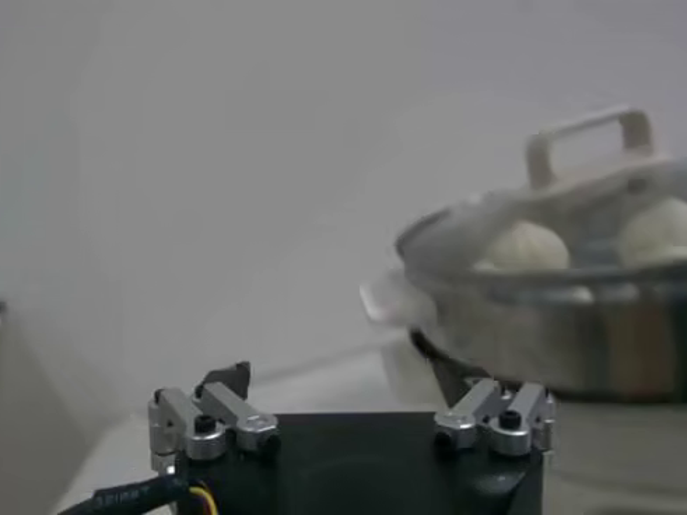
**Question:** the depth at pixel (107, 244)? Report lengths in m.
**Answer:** 0.622 meters.

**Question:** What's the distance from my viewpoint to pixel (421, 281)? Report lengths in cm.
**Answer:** 30.3 centimeters.

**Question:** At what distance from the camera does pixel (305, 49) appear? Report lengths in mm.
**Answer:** 610 millimeters.

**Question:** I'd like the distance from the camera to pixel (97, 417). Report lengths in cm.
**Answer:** 66.9 centimeters.

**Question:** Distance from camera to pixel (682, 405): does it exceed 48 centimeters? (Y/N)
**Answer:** N.

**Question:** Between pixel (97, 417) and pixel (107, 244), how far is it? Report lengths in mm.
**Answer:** 268 millimeters.

